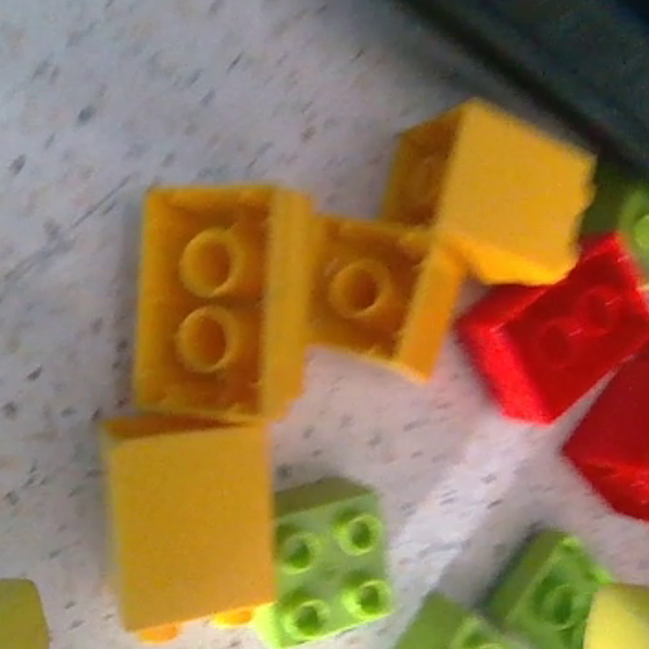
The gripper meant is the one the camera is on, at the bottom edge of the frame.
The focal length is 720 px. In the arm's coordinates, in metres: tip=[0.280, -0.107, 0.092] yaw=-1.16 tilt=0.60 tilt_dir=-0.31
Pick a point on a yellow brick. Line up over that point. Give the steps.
Yellow brick: at (189, 519)
Going straight down, the gripper lands at: (204, 518)
Offset right in the image ~ -0.003 m
Offset up in the image ~ 0.000 m
Image right, in the arm's axes = (cos(yaw), sin(yaw)) = (cos(-1.16), sin(-1.16)) = (0.399, -0.917)
Image up, in the arm's axes = (-sin(yaw), cos(yaw)) = (0.917, 0.399)
Move = offset right * image right + offset up * image up = -0.003 * (0.399, -0.917) + 0.000 * (0.917, 0.399) = (-0.001, 0.003) m
Target = tip + move = (0.280, -0.107) + (-0.001, 0.003) = (0.279, -0.104) m
Distance to move = sqrt((-0.001)**2 + 0.003**2) = 0.003 m
Already lined up (within 0.02 m)? 0.003 < 0.02, so yes
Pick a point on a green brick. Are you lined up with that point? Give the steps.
Green brick: at (323, 563)
Going straight down, the gripper lands at: (204, 518)
Offset right in the image ~ 0.032 m
Offset up in the image ~ -0.016 m
Image right, in the arm's axes = (cos(yaw), sin(yaw)) = (cos(-1.16), sin(-1.16)) = (0.399, -0.917)
Image up, in the arm's axes = (-sin(yaw), cos(yaw)) = (0.917, 0.399)
Move = offset right * image right + offset up * image up = 0.032 * (0.399, -0.917) + (-0.016) * (0.917, 0.399) = (-0.002, -0.036) m
Target = tip + move = (0.280, -0.107) + (-0.002, -0.036) = (0.278, -0.143) m
Distance to move = sqrt((-0.002)**2 + (-0.036)**2) = 0.036 m
Lined up (within 0.02 m)? 0.036 >= 0.02, so no
